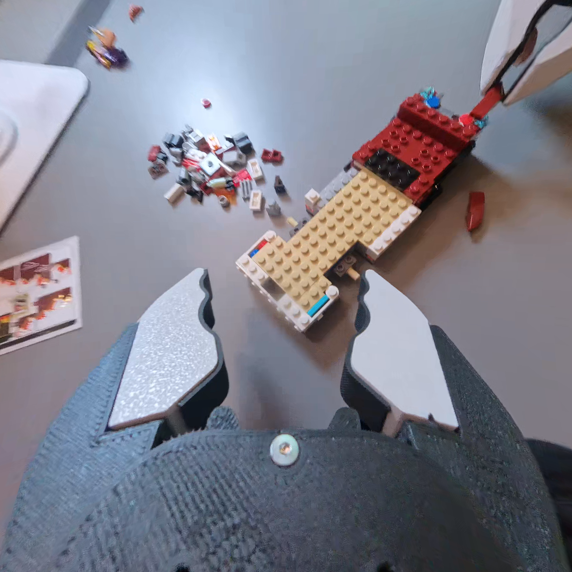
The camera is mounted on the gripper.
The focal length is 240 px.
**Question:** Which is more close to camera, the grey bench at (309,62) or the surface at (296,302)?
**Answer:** surface at (296,302)

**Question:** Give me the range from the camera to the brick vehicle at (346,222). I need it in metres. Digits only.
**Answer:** 0.155

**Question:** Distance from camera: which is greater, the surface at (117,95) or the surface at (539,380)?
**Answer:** surface at (117,95)

